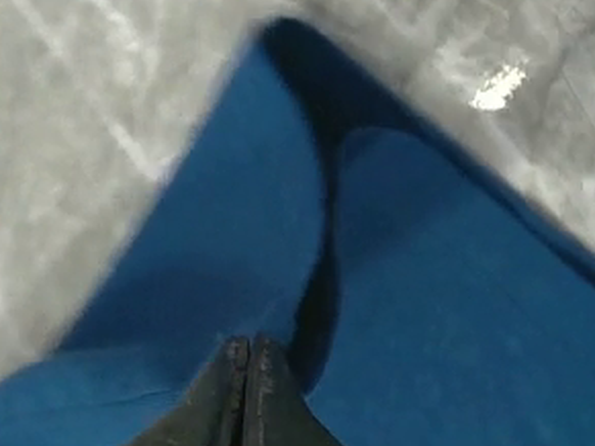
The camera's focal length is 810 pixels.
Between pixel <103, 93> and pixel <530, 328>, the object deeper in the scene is pixel <103, 93>.
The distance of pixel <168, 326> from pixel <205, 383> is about 6 in.
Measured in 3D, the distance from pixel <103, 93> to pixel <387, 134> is 4 in.
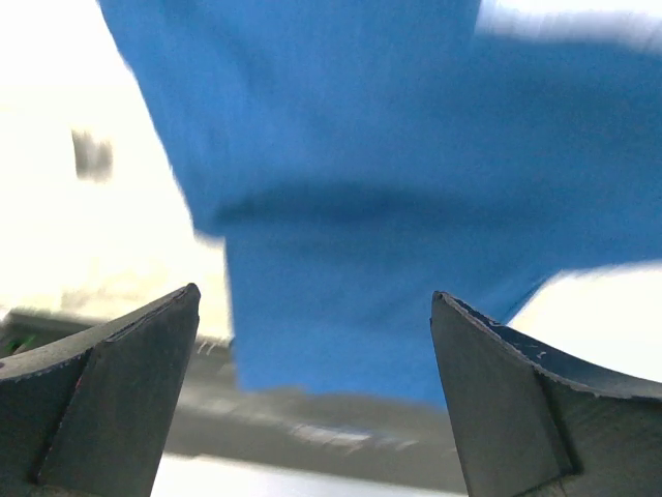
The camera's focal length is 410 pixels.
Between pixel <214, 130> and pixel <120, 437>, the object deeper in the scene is pixel <214, 130>.
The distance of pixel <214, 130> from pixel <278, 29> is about 2 in.
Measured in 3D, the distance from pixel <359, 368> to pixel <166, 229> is 6 in.
